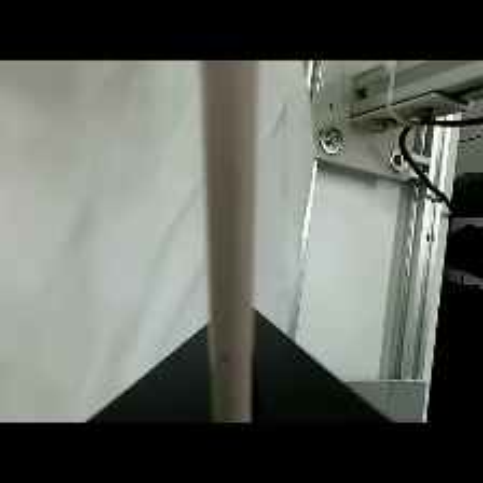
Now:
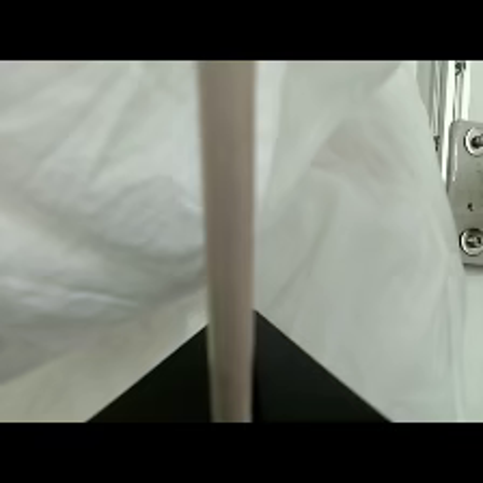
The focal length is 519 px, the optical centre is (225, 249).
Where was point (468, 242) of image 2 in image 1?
[327, 141]
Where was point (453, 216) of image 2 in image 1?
[315, 114]
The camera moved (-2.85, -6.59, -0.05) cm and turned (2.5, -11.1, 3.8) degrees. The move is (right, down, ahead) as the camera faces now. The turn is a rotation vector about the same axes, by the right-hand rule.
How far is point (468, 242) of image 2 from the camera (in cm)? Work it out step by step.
In image 1: (327, 141)
Lens distortion: small
Without the rotation = (327, 141) rotated by (-2.5, 11.1, -3.8) degrees = (428, 149)
Parallax in y = 149 - 242 = -93 px
Pixels from centre = 149 - 249 = -100 px
Depth = (focal length * move down - pixels from centre * move ahead) / parallax = (519 * (-6.59) - (-100) * (-0.05)) / (-93) = (-3420.21 - 5) / (-93) = -3425.21 / (-93) = 36.8 cm
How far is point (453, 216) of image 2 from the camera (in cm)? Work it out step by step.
In image 1: (315, 114)
Lens distortion: small
Without the rotation = (315, 114) rotated by (-2.5, 11.1, -3.8) degrees = (413, 122)
Parallax in y = 122 - 216 = -94 px
Pixels from centre = 122 - 249 = -127 px
Depth = (focal length * move down - pixels from centre * move ahead) / parallax = (519 * (-6.59) - (-127) * (-0.05)) / (-94) = (-3420.21 - 6.35) / (-94) = -3426.56 / (-94) = 36.5 cm
